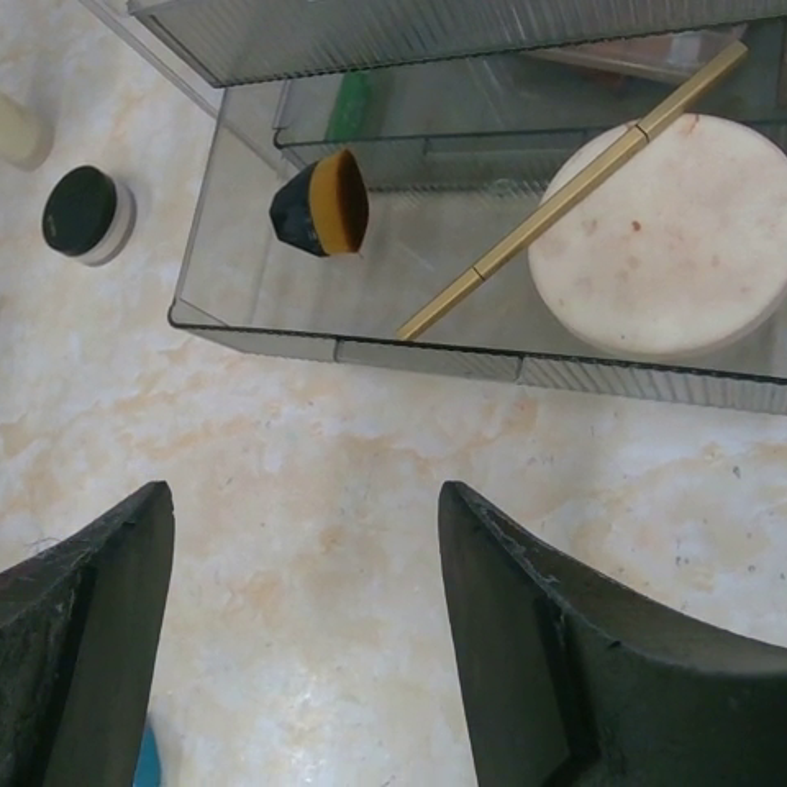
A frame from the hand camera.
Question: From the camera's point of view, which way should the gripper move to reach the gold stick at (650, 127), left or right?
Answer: right

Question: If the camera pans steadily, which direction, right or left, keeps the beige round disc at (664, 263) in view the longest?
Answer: right

